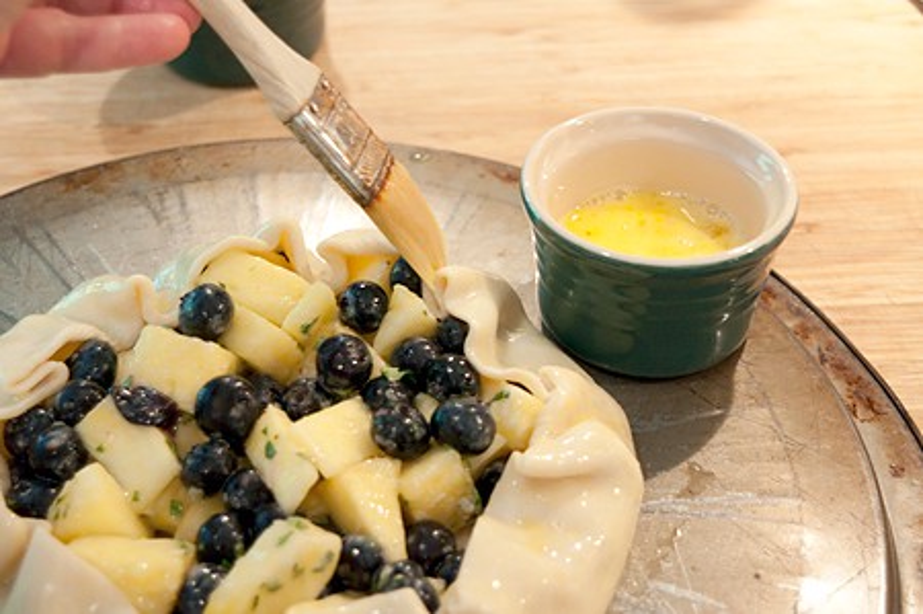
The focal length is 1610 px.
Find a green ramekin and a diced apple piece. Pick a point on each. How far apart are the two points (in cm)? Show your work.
Green ramekin: at (645, 286), depth ≈ 45.6 cm
Diced apple piece: at (177, 364), depth ≈ 44.6 cm
Gap across the image ≈ 13.2 cm
Depth gap = 45.6 - 44.6 = 1.0 cm
Distance = √(gap across the image² + depth gap²) = √(13.2² + 1.0²) = 13.2 cm
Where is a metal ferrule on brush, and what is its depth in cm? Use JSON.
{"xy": [343, 142], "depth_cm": 45.8}
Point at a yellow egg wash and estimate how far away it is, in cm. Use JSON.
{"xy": [651, 224], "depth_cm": 48.9}
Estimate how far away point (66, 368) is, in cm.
45.6
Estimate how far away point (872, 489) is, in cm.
45.0
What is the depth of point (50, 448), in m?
0.43
